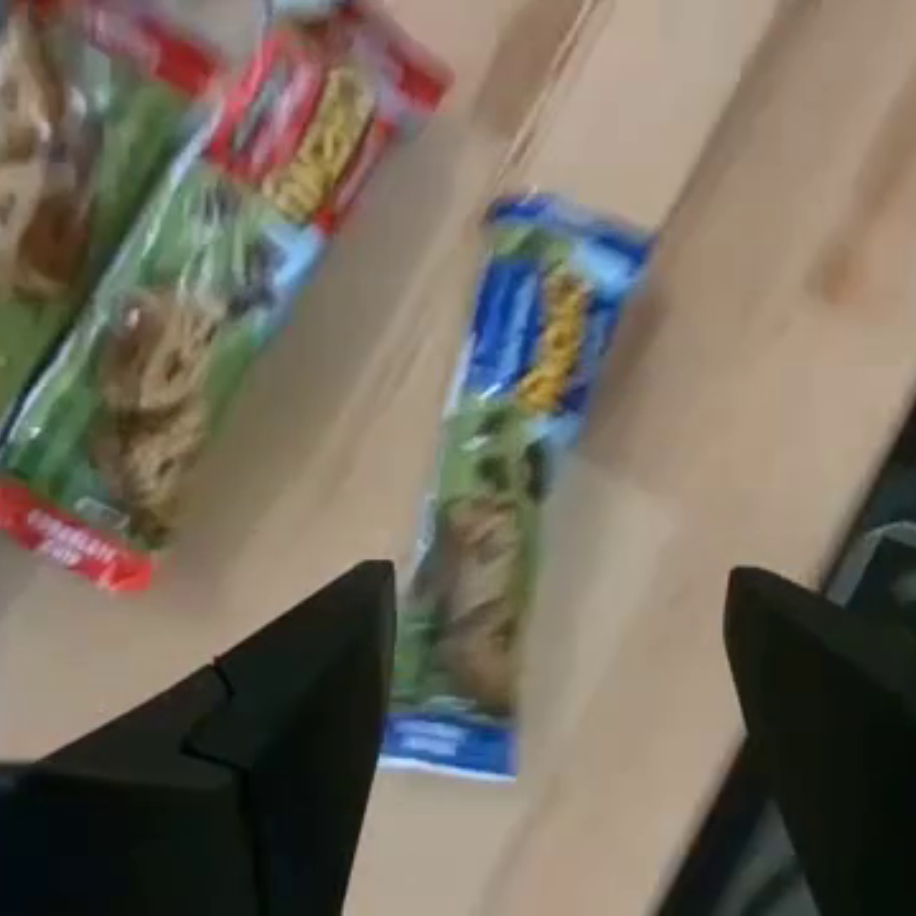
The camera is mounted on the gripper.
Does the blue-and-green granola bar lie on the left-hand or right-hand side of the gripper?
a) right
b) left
b
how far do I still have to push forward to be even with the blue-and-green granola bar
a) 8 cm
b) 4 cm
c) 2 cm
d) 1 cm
a
